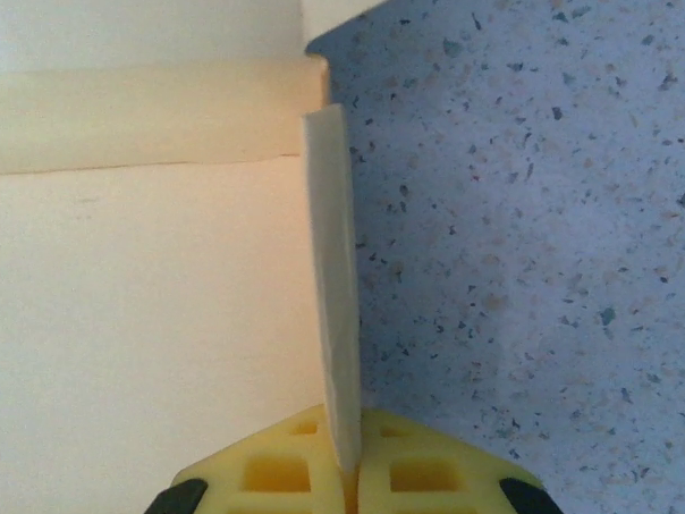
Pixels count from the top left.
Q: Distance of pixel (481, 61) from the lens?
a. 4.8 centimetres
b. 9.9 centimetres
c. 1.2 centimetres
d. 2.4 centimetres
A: b. 9.9 centimetres
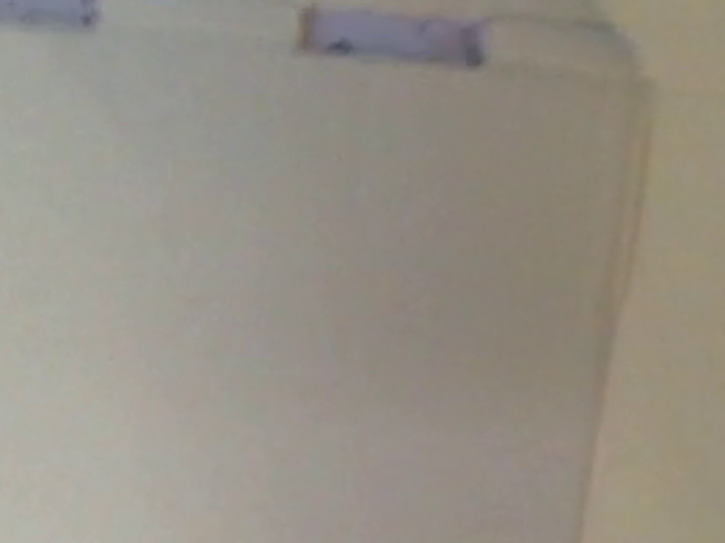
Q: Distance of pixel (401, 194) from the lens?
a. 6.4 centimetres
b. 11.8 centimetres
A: b. 11.8 centimetres
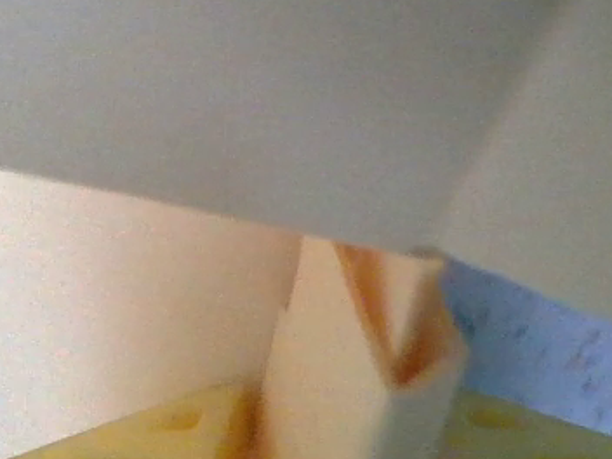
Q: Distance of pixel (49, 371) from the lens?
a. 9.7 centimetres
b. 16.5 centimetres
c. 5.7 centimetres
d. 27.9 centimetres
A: a. 9.7 centimetres
